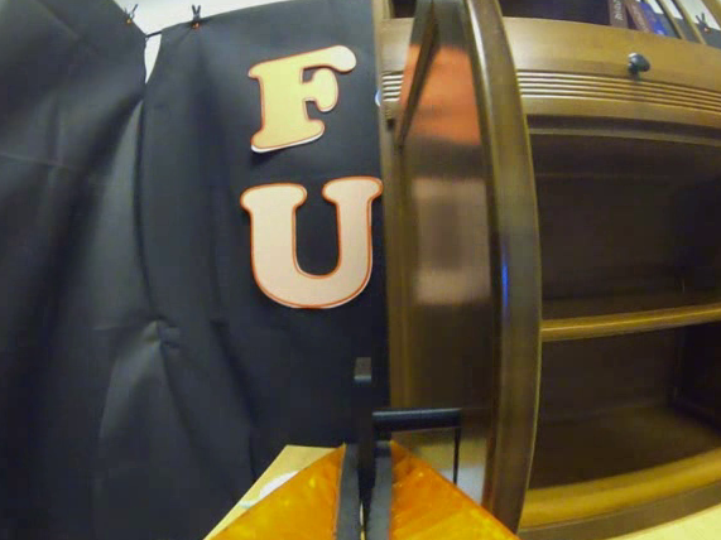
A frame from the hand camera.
- depth to pixel (571, 110): 33.5 cm
- depth of pixel (312, 472): 11.2 cm
- viewer distance to pixel (363, 3): 86.7 cm
- pixel (118, 295) depth from viewpoint: 83.1 cm
- pixel (176, 347) camera distance: 93.5 cm
- pixel (58, 213) distance to camera: 68.4 cm
- depth of pixel (347, 323): 90.0 cm
